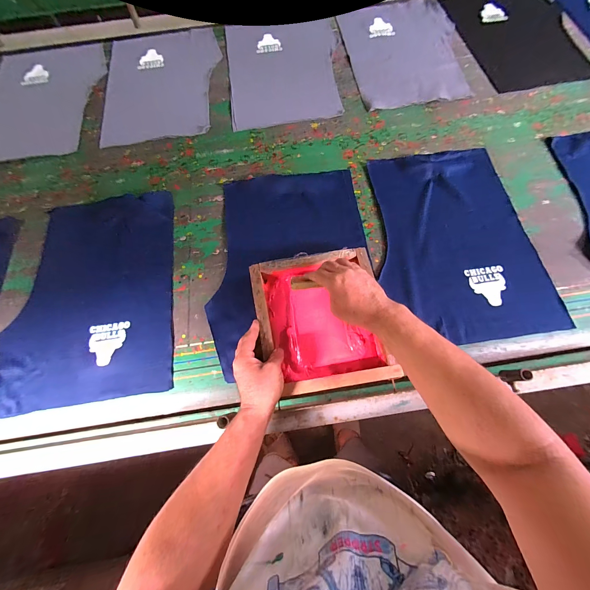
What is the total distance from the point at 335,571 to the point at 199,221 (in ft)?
2.136

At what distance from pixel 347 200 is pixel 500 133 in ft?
1.526

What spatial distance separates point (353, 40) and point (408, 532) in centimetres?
120.7

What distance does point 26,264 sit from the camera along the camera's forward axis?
0.625m

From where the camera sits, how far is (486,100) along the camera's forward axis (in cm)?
74.5

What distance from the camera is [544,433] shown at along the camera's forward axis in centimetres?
28.6

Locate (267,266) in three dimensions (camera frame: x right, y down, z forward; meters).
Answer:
(-0.056, -0.059, 0.548)

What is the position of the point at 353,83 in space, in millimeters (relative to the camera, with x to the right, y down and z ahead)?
(171, -619, 781)

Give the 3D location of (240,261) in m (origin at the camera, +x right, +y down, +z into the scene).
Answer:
(-0.122, -0.074, 0.593)

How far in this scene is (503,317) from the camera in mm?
549

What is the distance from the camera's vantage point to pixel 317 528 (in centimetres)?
30.5

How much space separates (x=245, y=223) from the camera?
0.606m

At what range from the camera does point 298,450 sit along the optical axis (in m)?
1.203

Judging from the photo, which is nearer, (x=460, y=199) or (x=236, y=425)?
(x=236, y=425)

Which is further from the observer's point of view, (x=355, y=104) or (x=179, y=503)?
(x=355, y=104)

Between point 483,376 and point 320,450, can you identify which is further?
point 320,450

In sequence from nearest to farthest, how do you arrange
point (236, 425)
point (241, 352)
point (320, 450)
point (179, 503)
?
point (179, 503), point (236, 425), point (241, 352), point (320, 450)

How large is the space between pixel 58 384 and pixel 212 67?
94.8cm

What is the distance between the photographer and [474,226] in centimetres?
61.5

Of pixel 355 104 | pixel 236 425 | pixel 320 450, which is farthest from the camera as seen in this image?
pixel 320 450

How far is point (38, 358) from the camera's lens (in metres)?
0.558

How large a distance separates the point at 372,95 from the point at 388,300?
680 millimetres

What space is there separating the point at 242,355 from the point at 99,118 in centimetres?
82.9
